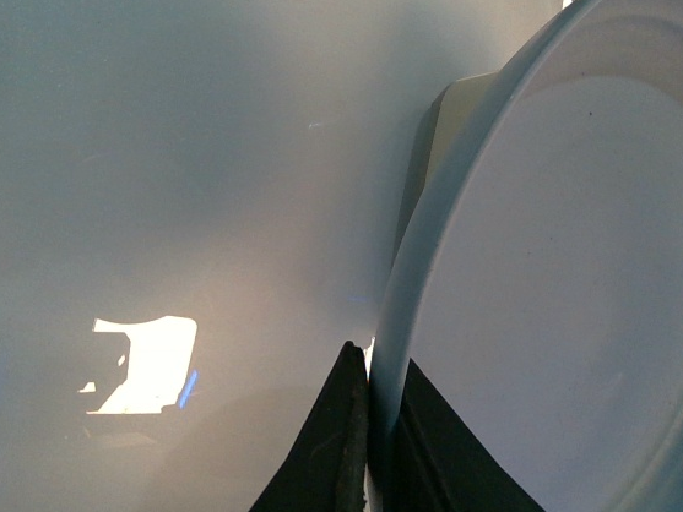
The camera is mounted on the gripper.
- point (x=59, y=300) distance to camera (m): 0.268
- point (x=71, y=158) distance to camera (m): 0.267
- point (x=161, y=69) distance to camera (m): 0.295
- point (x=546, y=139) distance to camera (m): 0.126
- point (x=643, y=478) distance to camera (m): 0.188
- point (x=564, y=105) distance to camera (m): 0.126
